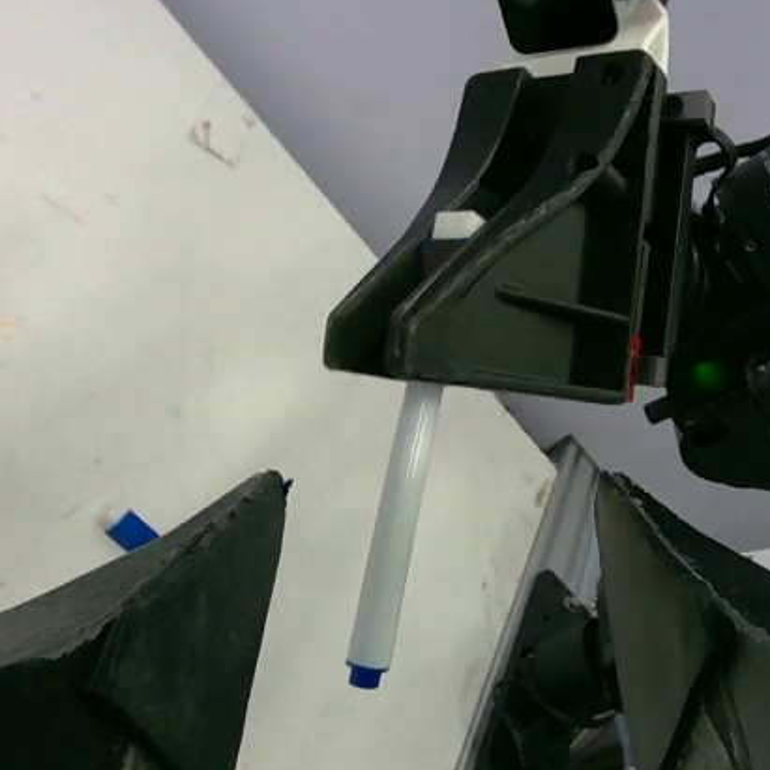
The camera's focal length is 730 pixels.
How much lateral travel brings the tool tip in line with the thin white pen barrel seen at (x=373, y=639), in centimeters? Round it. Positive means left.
+2
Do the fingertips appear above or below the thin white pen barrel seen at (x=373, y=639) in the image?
above
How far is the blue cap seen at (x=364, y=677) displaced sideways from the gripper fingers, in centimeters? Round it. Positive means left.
+2
